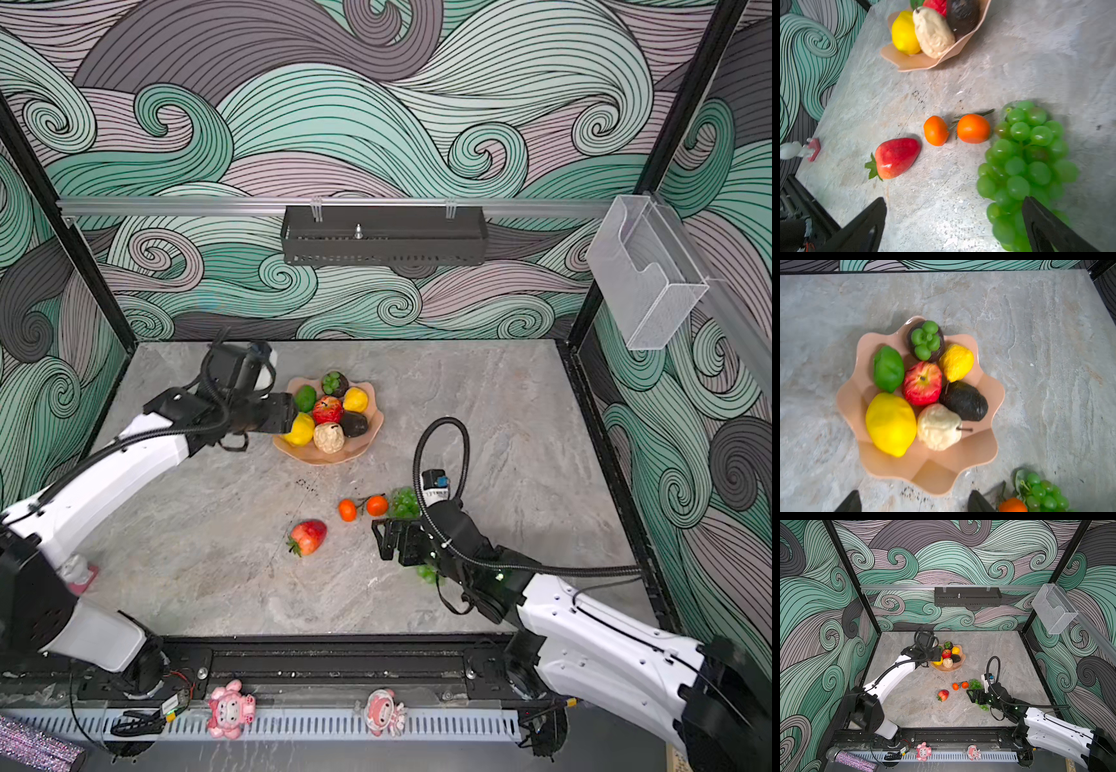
(1) farther from camera: point (792, 328) than the peach fruit bowl at (938, 480)?
Options: No | Yes
Solution: Yes
(2) quick check: point (958, 349) or the lemon at (890, 424) closer to cam?
Options: point (958, 349) | the lemon at (890, 424)
Solution: the lemon at (890, 424)
(3) What's the camera's distance to point (814, 306)?
Options: 30.0 centimetres | 71.0 centimetres | 19.5 centimetres | 46.1 centimetres
Solution: 30.0 centimetres
(4) Guess how far point (907, 478) is from the lens.
Options: 5.6 centimetres | 2.8 centimetres | 11.2 centimetres | 22.3 centimetres
Solution: 22.3 centimetres
(5) How far are the lemon at (890, 424) and point (803, 401) from each other?
Options: 7.7 centimetres | 16.9 centimetres
Solution: 16.9 centimetres
(6) Distance of point (803, 401) from camera < 14 centimetres?
Options: No | Yes
Solution: No
